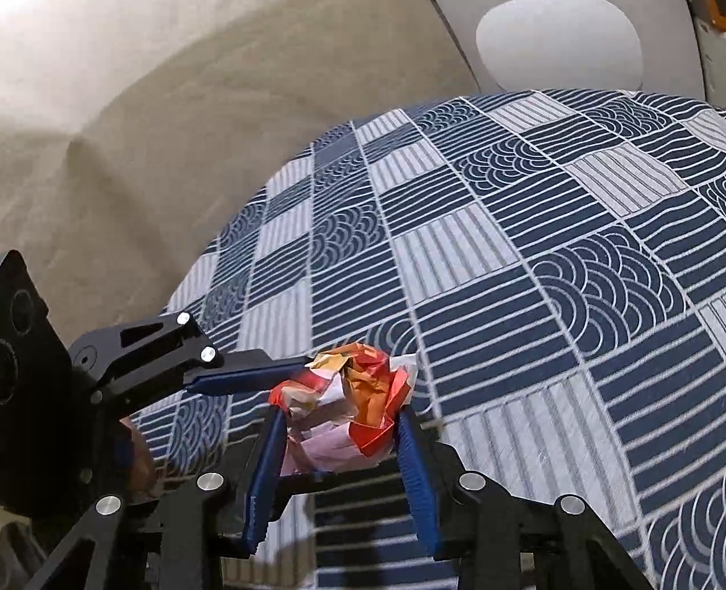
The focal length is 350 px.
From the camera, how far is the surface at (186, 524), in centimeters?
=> Approx. 5.4 cm
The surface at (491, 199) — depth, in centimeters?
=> Approx. 24.5 cm
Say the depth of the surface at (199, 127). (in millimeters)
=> Approx. 483 mm
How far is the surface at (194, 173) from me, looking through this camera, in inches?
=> Approx. 19.7 in
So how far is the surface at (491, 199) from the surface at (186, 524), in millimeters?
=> Approx. 261 mm
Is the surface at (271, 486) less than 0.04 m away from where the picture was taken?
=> No
